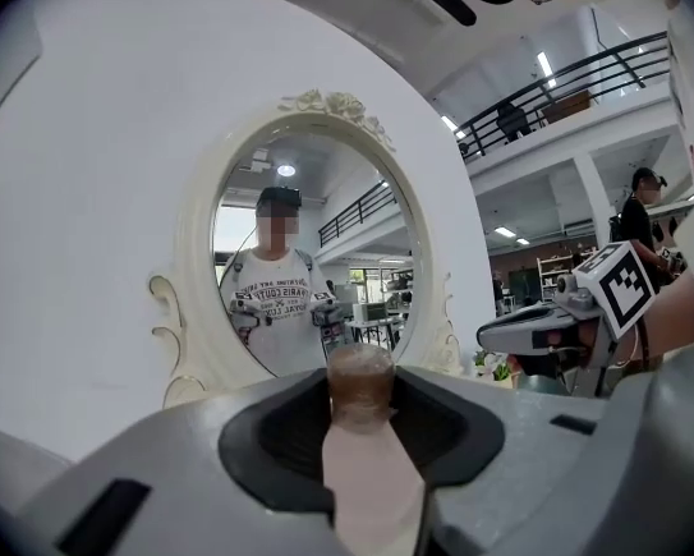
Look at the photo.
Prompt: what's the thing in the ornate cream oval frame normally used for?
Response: It's a mirror, used for looking at your own reflection.

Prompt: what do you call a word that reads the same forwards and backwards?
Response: It's called a palindrome, like "level".

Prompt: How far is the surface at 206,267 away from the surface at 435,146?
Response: About 878 millimeters apart.

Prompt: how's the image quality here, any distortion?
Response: Strong fisheye distortion, somewhat soft

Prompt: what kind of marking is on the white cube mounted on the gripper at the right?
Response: It has a black and white square fiducial-style pattern.

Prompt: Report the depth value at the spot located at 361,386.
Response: Estimated at 83 millimeters.

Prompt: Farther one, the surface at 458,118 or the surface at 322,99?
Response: Farther: the surface at 458,118

